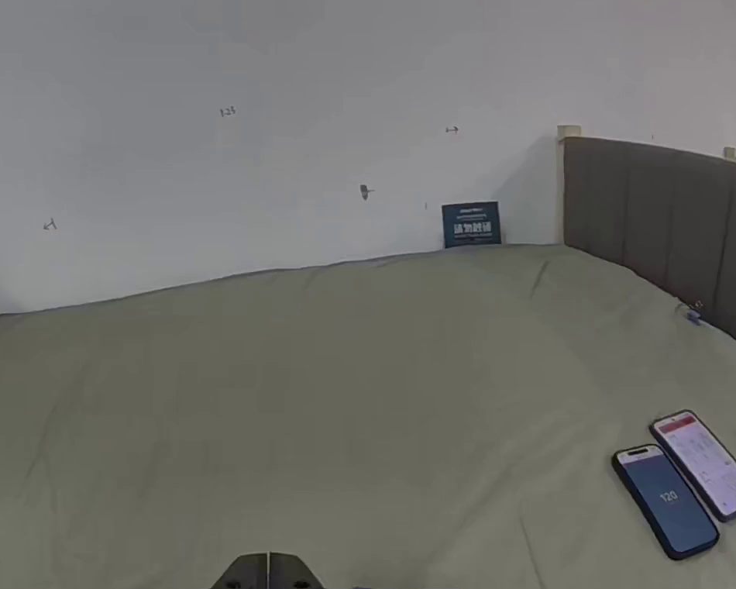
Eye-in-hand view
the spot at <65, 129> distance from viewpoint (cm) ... 104.6
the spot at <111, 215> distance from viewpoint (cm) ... 115.2
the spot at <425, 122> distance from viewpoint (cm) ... 120.3
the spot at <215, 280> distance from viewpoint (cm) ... 117.7
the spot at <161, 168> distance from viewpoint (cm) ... 113.7
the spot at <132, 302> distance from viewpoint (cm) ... 109.0
